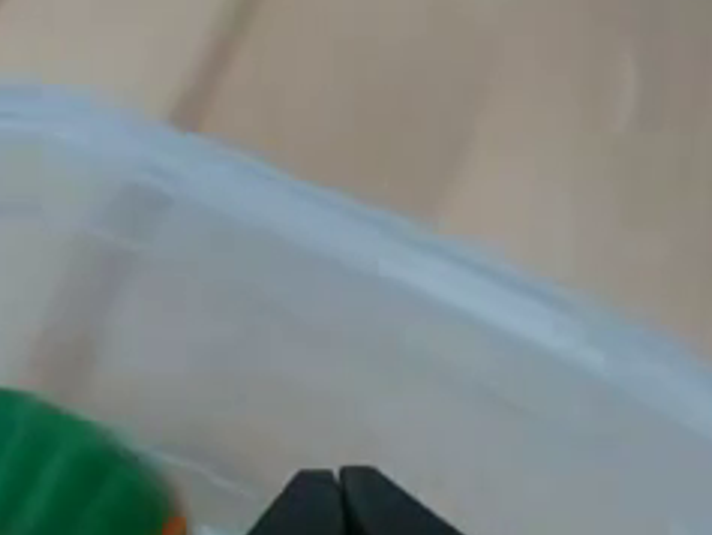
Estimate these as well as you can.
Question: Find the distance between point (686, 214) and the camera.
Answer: 18 centimeters

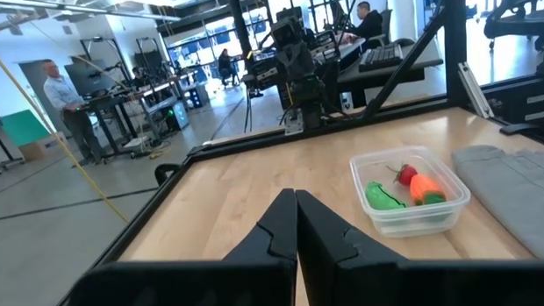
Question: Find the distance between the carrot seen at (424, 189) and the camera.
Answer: 38 centimeters

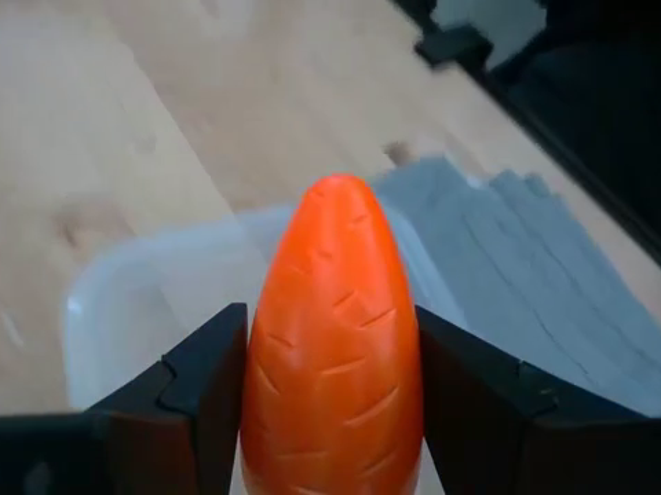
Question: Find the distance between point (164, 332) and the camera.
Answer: 18 centimeters

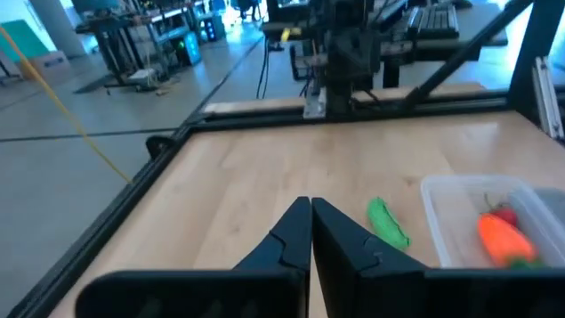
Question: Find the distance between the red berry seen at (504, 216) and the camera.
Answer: 33 centimeters

